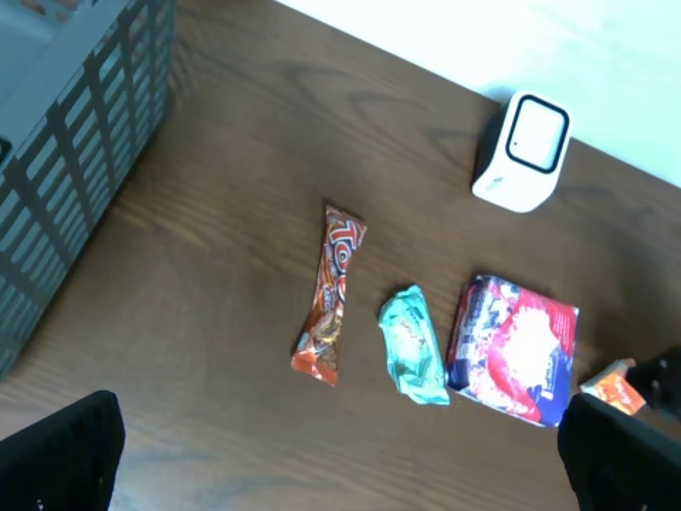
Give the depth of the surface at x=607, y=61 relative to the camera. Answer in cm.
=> Its depth is about 53.2 centimeters.
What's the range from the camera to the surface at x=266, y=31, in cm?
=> 56.6 centimeters or so.
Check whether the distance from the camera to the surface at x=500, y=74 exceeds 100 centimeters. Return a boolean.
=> false
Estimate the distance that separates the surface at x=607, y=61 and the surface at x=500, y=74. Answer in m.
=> Approximately 0.121 meters.
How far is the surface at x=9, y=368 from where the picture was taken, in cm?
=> Depth: 35.8 centimeters.
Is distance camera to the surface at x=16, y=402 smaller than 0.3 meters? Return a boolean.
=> false
